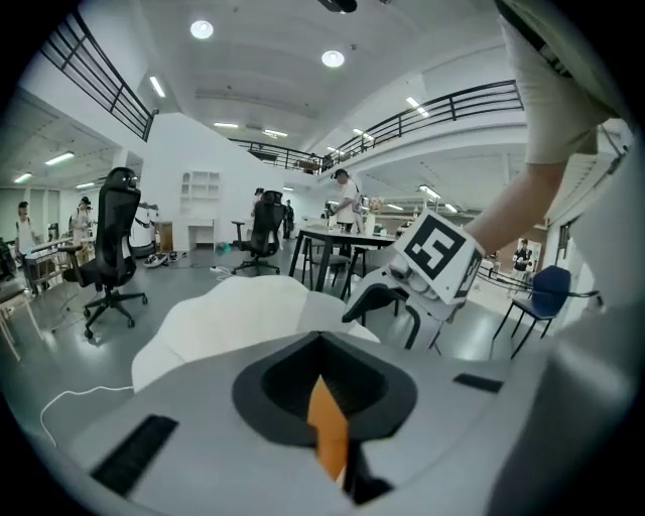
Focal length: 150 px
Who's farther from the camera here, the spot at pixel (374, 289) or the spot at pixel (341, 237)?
the spot at pixel (341, 237)
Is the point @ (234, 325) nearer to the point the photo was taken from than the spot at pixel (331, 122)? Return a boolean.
true
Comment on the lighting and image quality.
Brightly lit, slightly soft, with fisheye distortion and dark corners.
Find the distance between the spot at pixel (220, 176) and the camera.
3.13 m
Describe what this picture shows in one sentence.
A wide fisheye view of a bright, open indoor workspace with office chairs, tables and several people, with an arm reaching in beside a block bearing a black-and-white square marker in the foreground.
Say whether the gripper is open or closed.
It's hard to tell from this view.
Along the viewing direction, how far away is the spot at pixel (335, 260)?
1.61 m
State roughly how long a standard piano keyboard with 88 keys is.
A standard 88-key piano keyboard is roughly 1.2 metres long.
